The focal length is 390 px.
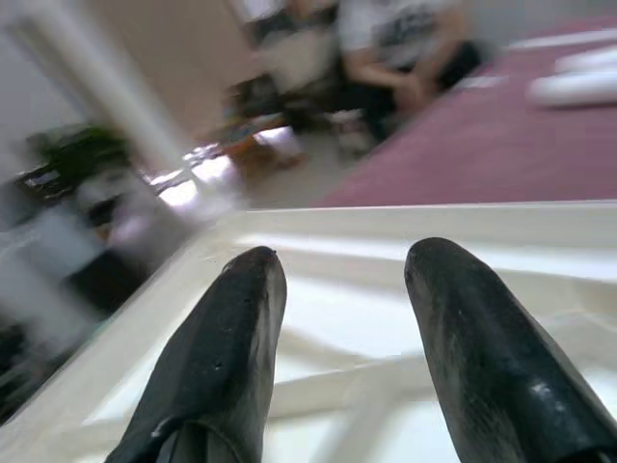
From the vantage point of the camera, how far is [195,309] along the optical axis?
0.071 metres

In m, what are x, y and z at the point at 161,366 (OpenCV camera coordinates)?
(-0.024, 0.022, 0.062)

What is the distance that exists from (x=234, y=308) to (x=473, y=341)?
1.58 inches

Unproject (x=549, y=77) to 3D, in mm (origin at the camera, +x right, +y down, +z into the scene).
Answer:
(271, -175, 445)

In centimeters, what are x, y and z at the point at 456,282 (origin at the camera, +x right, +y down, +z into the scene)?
(2.7, 1.0, 7.4)

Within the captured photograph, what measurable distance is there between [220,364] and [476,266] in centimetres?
5.2

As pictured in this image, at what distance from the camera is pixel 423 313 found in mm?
86

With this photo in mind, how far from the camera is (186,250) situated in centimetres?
41.6

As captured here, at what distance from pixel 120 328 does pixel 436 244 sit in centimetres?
36.8

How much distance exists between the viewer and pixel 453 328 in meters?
0.069

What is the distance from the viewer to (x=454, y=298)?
0.071 metres

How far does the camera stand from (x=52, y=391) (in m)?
0.346

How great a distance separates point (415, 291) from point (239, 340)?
48mm

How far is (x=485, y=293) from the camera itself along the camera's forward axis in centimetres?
6.9

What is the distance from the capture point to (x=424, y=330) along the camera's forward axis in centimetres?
8.6

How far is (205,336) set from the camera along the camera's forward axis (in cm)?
6.2
